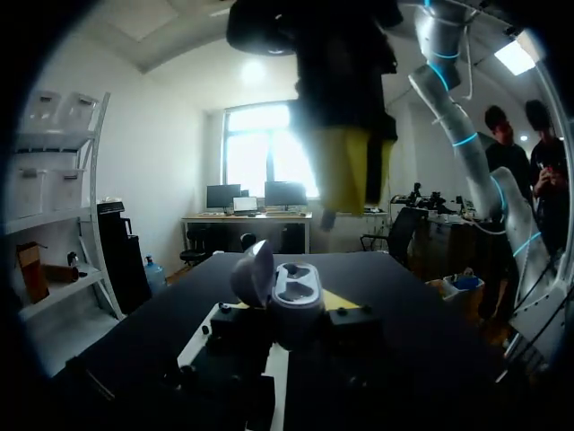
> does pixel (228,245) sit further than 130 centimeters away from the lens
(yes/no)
yes
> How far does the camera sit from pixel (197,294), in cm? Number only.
38.6
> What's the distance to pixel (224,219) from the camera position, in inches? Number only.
85.0
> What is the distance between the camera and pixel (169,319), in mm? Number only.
272
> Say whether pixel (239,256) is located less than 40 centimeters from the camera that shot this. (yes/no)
no
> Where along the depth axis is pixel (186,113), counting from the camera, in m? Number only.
2.151
